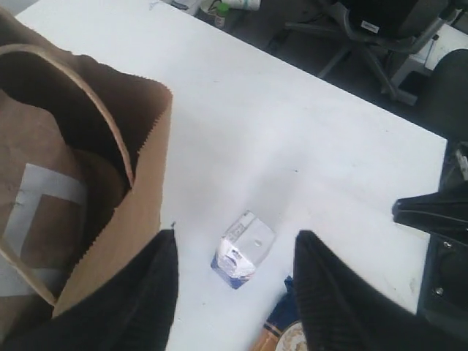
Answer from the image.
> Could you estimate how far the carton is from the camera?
The camera is 0.359 m from the carton.
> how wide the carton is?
0.045 m
